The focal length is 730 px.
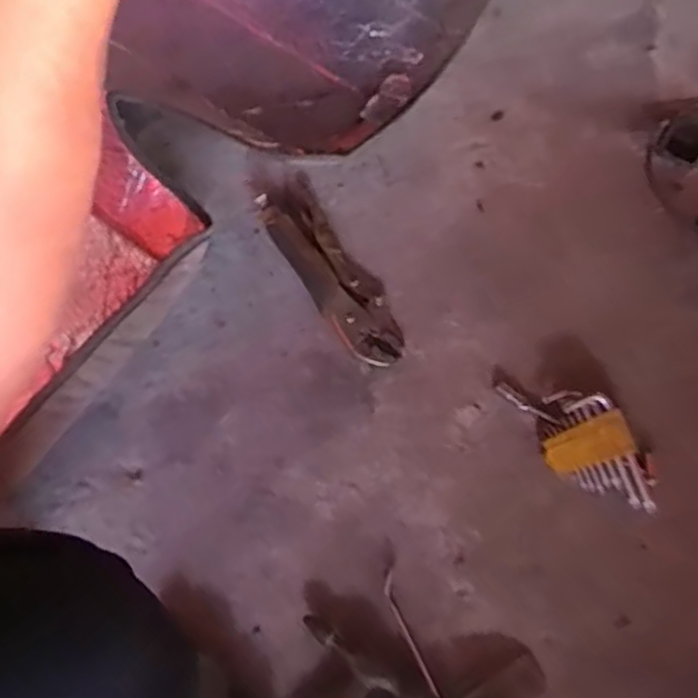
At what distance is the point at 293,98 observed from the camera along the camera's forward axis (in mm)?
786

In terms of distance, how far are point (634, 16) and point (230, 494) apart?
27.79 inches

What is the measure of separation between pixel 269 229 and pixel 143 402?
8.35 inches

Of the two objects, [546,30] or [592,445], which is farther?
[546,30]

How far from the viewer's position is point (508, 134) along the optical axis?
0.799 meters

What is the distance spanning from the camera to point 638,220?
761 mm

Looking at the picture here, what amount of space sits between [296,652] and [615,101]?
2.152ft

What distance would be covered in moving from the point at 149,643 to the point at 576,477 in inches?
18.11

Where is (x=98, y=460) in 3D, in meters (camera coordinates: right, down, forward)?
(-0.232, 0.103, 0.677)

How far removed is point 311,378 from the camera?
0.702m

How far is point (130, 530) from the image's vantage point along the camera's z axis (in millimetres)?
648

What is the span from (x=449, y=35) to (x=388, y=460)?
1.584 ft

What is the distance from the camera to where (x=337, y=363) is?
704mm

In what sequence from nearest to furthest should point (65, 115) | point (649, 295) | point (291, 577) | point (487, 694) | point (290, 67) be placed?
point (65, 115)
point (487, 694)
point (291, 577)
point (649, 295)
point (290, 67)

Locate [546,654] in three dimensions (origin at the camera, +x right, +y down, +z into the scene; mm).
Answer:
(161, 249, 596)

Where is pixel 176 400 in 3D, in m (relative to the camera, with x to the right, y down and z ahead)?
(-0.165, 0.049, 0.699)

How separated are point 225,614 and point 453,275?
15.02 inches

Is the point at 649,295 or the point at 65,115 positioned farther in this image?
the point at 649,295

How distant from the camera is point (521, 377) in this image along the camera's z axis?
69.4 centimetres

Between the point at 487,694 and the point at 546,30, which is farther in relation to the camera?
the point at 546,30

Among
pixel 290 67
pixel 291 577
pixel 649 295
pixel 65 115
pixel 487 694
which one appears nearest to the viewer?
pixel 65 115

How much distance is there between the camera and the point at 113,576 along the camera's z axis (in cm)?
33.5

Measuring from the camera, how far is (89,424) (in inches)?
27.00
